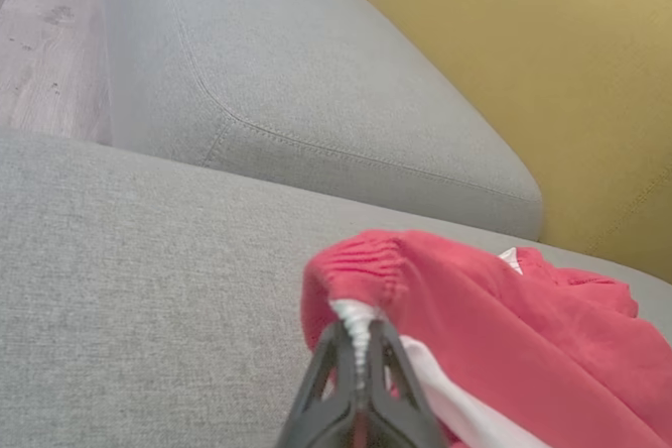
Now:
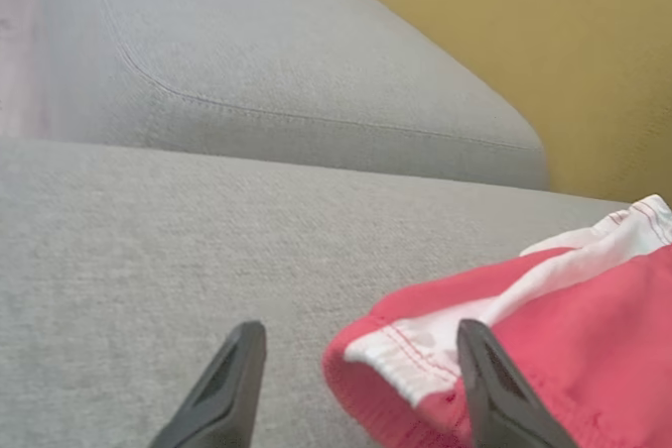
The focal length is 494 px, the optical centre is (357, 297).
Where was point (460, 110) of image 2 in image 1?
[473, 160]
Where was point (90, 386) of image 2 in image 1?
[210, 342]
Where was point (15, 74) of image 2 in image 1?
[72, 61]
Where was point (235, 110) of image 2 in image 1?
[284, 140]
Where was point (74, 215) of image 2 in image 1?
[188, 225]
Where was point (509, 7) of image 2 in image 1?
[530, 70]
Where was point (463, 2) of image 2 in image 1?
[490, 58]
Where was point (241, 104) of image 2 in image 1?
[290, 135]
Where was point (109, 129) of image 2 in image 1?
[177, 140]
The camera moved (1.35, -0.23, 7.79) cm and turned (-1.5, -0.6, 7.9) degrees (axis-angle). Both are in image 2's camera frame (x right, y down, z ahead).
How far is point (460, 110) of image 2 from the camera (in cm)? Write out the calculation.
Match in image 1: (473, 160)
Lens distortion: small
Corrected for the turn = (473, 160) rotated by (1.5, 0.6, -7.9) degrees = (458, 130)
Parallax in y = 130 - 110 = 20 px
Pixels from centre = 130 - 297 = -167 px
Depth = (focal length * move down - pixels from centre * move ahead) / parallax = (494 * (-0.23) - (-167) * 7.79) / 20 = (-113.62 - (-1300.93)) / 20 = 1187.31 / 20 = 59.4 cm
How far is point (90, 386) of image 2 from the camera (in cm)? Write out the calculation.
Match in image 1: (210, 342)
Lens distortion: small
Corrected for the turn = (210, 342) rotated by (1.5, 0.6, -7.9) degrees = (223, 348)
Parallax in x = 223 - 90 = 133 px
Pixels from centre = 223 - 357 = -134 px
Depth = (focal length * move right - pixels from centre * move ahead) / parallax = (494 * 1.35 - (-134) * 7.79) / 133 = (666.9 - (-1043.86)) / 133 = 1710.76 / 133 = 12.9 cm
